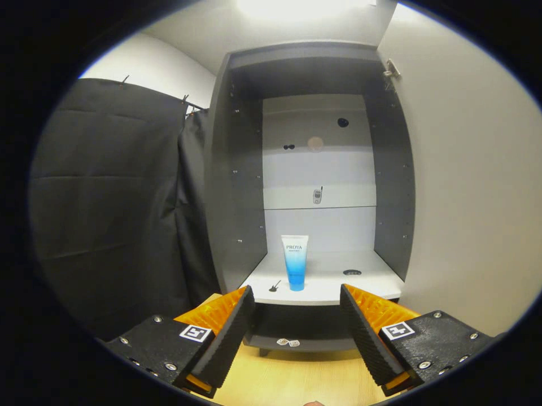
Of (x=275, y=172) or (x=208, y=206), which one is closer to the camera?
(x=208, y=206)

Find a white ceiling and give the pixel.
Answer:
(249, 34)

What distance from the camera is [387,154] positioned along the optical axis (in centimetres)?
36.1

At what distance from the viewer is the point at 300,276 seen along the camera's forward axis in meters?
0.318

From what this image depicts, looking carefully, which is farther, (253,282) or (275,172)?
(275,172)

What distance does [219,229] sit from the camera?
0.991 ft

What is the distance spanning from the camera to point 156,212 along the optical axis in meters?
0.827

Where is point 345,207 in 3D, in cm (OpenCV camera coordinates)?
(21.1, 1.5, 49.8)

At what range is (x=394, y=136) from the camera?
0.301m

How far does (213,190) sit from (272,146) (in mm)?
328

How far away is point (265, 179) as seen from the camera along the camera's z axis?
0.553 metres

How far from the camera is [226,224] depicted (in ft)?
1.067

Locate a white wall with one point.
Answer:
(159, 67)

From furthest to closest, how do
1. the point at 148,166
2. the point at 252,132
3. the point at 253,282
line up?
the point at 148,166 → the point at 252,132 → the point at 253,282

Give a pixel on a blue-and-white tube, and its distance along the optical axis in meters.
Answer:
[294, 262], 0.315 meters

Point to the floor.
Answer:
[294,378]

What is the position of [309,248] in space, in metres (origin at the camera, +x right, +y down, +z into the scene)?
(0.112, 0.158, 0.529)

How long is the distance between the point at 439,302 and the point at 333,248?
0.389 metres

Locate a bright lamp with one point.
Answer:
[294, 7]

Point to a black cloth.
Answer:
(114, 208)

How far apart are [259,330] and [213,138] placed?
517mm

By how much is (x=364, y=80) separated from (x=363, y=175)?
330 mm

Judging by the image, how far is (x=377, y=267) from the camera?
0.364 meters
